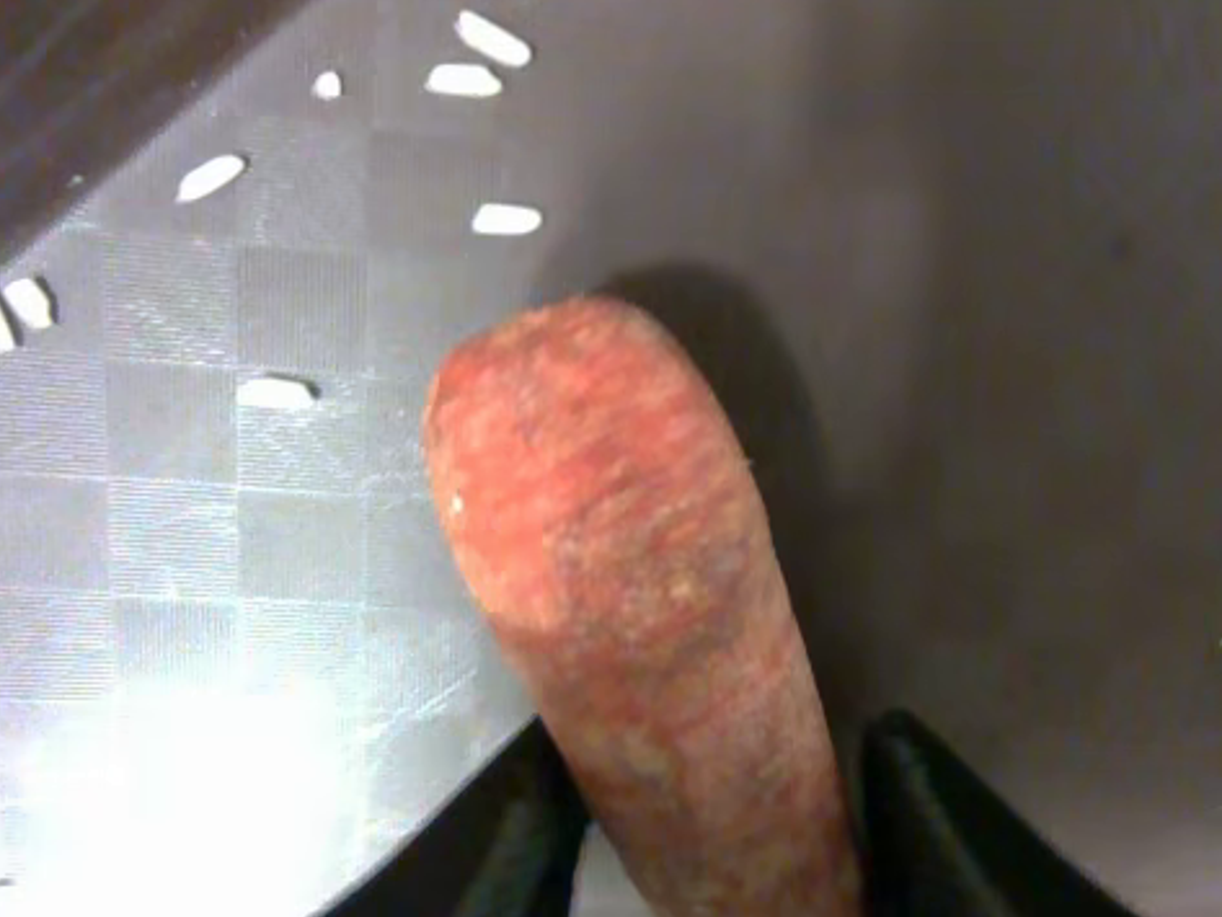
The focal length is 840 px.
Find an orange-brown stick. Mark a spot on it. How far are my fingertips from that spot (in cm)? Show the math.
Where the fingertips would meet: pixel (705, 755), depth ≈ 9.5 cm
Orange-brown stick: pixel (600, 510), depth ≈ 6.5 cm
Forward = object depth - fingertip depth = 6.5 - 9.5 = -3.0 cm
Right of the fingertips ≈ -0.8 cm
Down from the fingertips ≈ -3.0 cm
Straight-line distance = √(forward² + right² + down²) = √((-3.0)² + (-0.8)² + (-3.0)²) = 4.3 cm
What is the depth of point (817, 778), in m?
0.080
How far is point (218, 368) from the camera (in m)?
0.083
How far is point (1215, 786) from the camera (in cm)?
10.8
